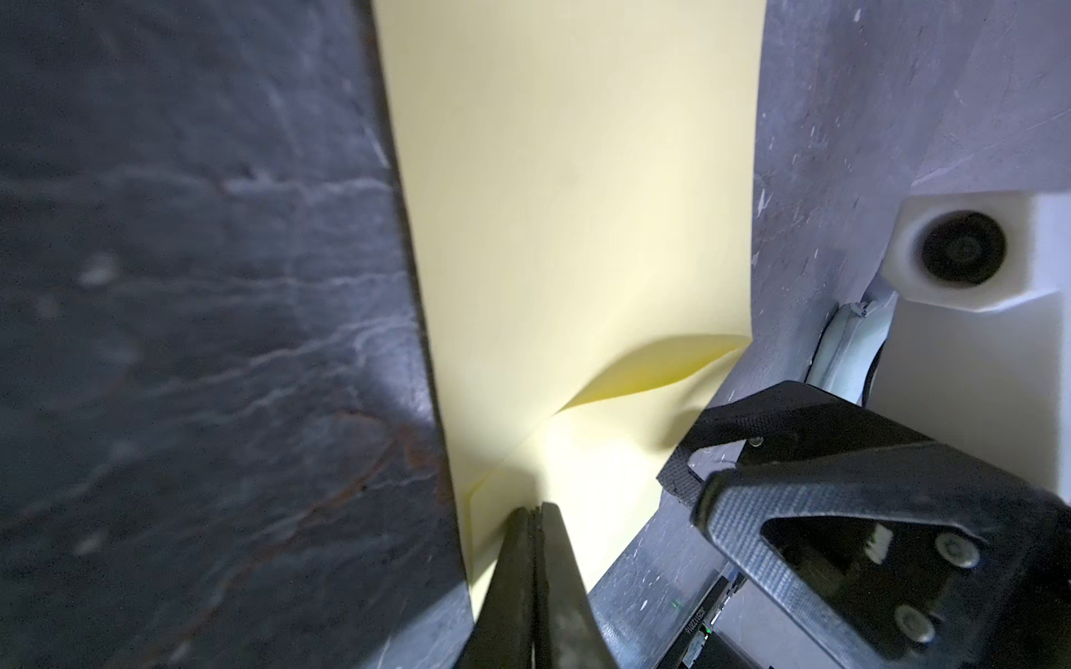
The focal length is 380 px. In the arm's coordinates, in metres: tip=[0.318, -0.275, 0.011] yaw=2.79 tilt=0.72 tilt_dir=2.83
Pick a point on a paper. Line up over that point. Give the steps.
Paper: at (574, 115)
Spot straight below the gripper: (521, 523)
Gap right in the image ≈ 0.010 m
Gap up in the image ≈ 0.088 m
Image right, in the arm's axes = (cos(yaw), sin(yaw)) = (cos(2.79), sin(2.79)) = (-0.939, 0.344)
Image up, in the arm's axes = (-sin(yaw), cos(yaw)) = (-0.344, -0.939)
Move = gap right × image right + gap up × image up = 0.010 × (-0.939, 0.344) + 0.088 × (-0.344, -0.939) = (-0.040, -0.079) m
Target = tip + move = (0.318, -0.275) + (-0.040, -0.079) = (0.278, -0.354) m
Length of the move = √((-0.040)² + (-0.079)²) = 0.089 m
Lined up before the move (within 0.02 m)? 0.089 ≥ 0.02, so no
